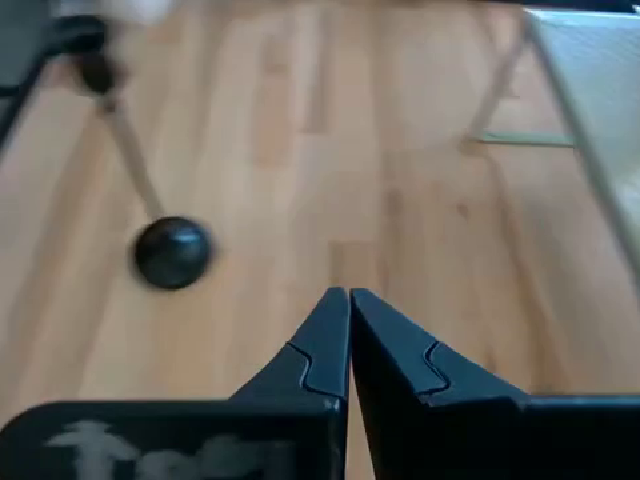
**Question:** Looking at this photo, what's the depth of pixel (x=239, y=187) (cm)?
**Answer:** 41.1 centimetres.

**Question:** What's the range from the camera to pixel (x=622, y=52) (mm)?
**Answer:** 337 millimetres.

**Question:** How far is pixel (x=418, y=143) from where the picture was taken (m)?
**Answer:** 0.458 metres.

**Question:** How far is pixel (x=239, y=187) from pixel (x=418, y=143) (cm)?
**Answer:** 19.3 centimetres.

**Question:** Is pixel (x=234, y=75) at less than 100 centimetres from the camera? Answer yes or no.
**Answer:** Yes.

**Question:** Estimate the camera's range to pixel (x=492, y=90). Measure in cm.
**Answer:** 51.2 centimetres.

